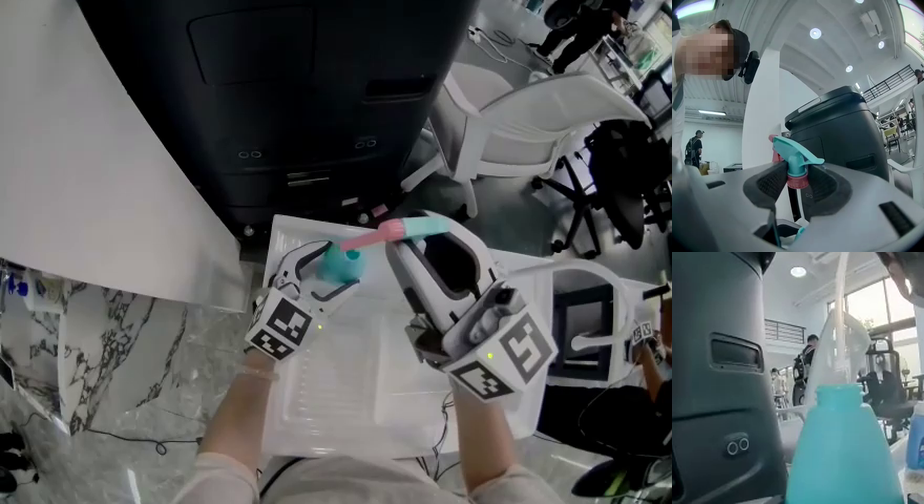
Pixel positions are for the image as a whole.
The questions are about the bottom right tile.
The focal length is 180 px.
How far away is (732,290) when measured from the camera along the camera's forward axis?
33.8 cm

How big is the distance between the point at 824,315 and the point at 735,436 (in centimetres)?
653.9

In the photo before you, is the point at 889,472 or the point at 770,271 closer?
the point at 889,472

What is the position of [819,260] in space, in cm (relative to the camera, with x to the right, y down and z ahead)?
(47.2, -341.5, 486.6)

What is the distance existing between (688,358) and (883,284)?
592.3 centimetres

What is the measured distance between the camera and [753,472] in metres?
0.300

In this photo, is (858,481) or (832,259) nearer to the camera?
(858,481)

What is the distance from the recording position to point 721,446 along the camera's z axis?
0.265 m

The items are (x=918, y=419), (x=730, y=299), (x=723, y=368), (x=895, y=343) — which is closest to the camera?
(x=918, y=419)

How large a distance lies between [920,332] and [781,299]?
14.357ft

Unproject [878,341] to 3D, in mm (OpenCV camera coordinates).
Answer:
(779, -382, 1653)

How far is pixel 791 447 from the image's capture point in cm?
61.1

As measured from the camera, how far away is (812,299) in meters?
6.221

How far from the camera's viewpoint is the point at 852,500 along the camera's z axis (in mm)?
60

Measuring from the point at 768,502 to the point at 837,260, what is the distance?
6185 mm

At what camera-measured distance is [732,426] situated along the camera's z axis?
29.0cm

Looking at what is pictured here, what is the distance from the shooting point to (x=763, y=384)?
0.377m
